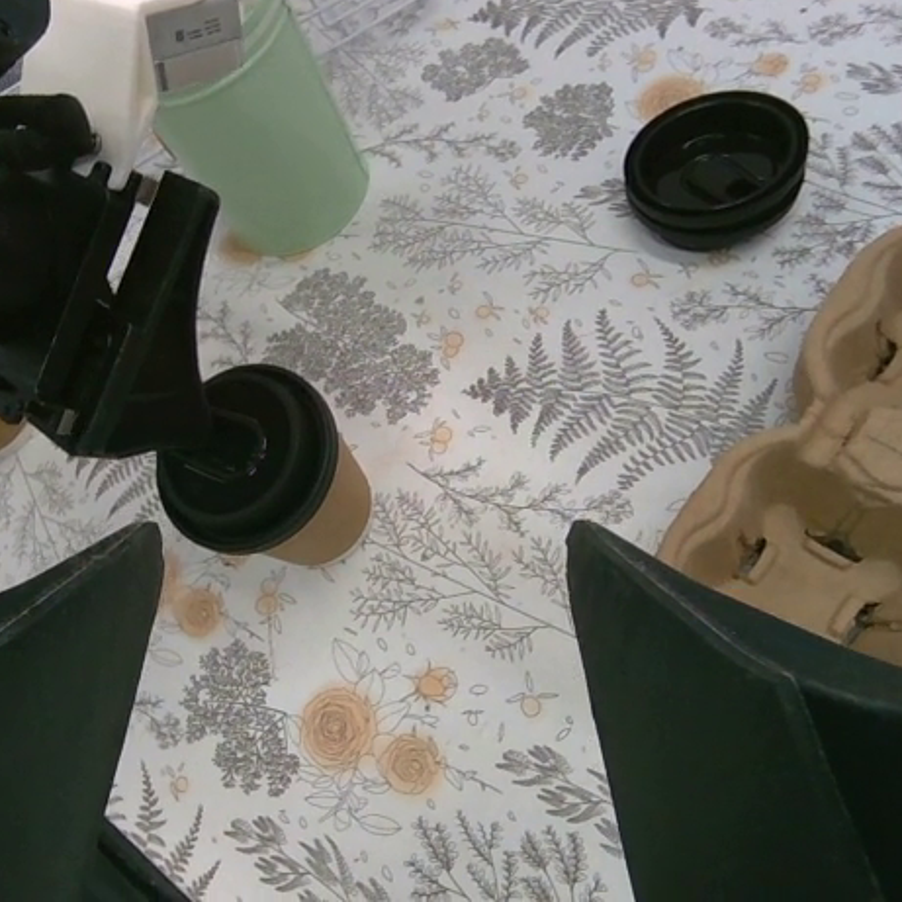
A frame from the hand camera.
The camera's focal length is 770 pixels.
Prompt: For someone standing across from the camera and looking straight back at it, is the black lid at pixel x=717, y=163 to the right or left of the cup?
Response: left

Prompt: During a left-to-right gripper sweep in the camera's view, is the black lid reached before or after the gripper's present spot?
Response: after

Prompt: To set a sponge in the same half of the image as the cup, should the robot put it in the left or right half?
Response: left

